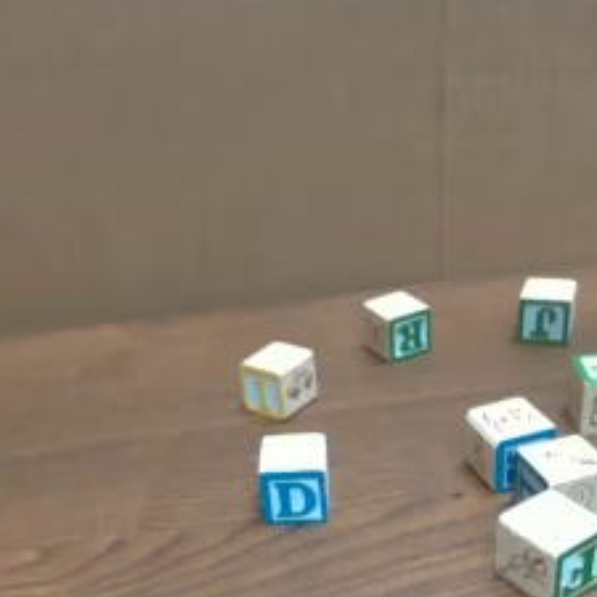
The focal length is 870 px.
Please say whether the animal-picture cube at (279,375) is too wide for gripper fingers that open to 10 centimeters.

no

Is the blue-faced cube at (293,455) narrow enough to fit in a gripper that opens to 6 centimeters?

yes

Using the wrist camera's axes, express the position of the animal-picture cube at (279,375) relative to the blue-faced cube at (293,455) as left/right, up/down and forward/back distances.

left: 0.5 centimeters, then up: 3.9 centimeters, then forward: 7.4 centimeters

